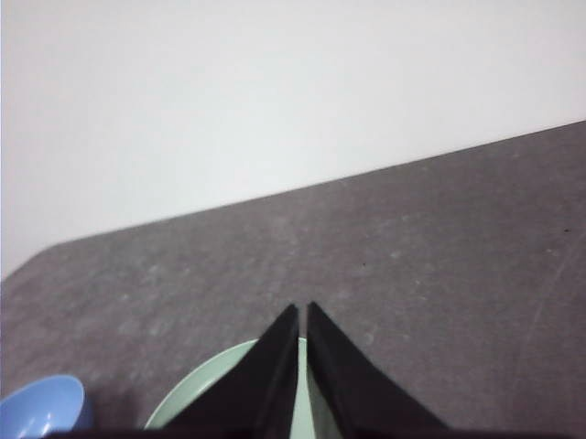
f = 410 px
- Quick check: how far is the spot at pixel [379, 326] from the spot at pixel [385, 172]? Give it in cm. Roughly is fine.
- 38cm
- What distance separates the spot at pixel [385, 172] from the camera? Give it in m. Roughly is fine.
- 0.75m
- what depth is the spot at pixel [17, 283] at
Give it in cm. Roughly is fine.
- 85cm
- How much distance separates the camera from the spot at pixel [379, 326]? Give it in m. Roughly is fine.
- 0.43m
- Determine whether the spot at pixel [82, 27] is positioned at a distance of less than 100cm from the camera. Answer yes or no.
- yes
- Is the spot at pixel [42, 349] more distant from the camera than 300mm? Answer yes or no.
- yes
